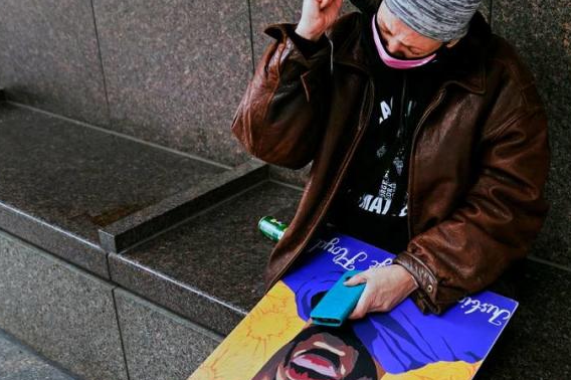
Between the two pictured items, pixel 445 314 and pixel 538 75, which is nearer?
pixel 445 314

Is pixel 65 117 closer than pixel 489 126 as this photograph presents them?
No

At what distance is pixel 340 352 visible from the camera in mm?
2138

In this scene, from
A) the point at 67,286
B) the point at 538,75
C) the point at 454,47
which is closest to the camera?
the point at 454,47

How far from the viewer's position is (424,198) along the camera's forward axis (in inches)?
89.8

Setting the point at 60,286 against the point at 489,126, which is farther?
the point at 60,286

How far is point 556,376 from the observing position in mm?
2146

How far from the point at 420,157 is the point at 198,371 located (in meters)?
0.96

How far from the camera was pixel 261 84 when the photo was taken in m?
2.26

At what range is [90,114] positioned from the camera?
15.8 ft

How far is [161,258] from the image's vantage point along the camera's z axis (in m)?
3.04

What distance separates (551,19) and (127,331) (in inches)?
84.7

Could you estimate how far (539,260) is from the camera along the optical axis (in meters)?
2.88

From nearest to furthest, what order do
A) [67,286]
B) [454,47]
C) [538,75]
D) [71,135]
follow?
[454,47], [538,75], [67,286], [71,135]

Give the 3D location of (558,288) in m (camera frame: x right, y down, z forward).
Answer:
(1.03, 0.37, 2.66)

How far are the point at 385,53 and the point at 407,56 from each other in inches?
2.7

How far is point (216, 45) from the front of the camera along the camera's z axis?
3.79 m

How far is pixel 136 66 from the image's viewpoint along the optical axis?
430 cm

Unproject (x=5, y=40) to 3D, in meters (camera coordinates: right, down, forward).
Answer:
(-1.94, -1.04, 5.27)

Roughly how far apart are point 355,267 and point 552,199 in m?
0.91

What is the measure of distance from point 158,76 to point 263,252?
5.24 ft

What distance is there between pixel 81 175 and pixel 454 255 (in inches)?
97.4

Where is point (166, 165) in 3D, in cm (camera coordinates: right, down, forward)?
(-66, -13, 410)
